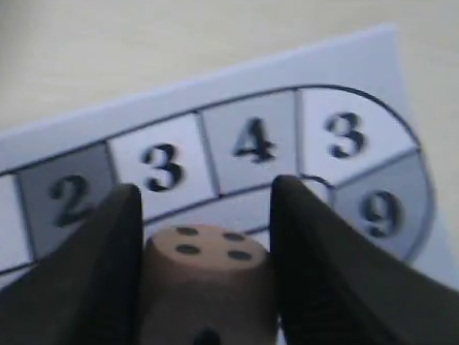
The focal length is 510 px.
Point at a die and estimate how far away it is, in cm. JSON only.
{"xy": [205, 294], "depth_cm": 9.4}
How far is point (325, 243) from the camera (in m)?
0.084
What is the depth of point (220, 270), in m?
0.097
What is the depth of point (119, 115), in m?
0.252
